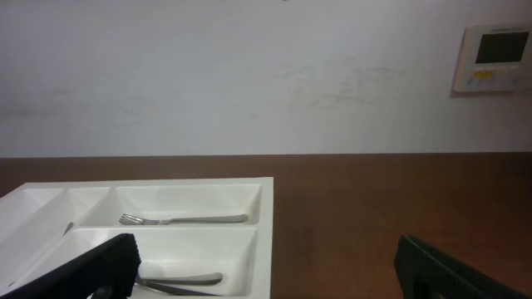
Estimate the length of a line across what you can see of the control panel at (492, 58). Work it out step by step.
Actual span ~ 12.0 cm
Edge pixels: (492, 26), (492, 90)
Span in pixels = 90 - 26 = 64 px
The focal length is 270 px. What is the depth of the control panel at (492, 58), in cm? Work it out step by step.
Depth = focal length * actual span / span in pixels = 270 * 12.0 / 64 = 50.6 cm
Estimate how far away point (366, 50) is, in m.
0.53
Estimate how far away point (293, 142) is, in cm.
62.4
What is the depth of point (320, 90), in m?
0.57
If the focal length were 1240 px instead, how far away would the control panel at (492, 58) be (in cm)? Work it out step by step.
Depth = focal length * actual span / span in pixels = 1240 * 12.0 / 64 = 232.5 cm
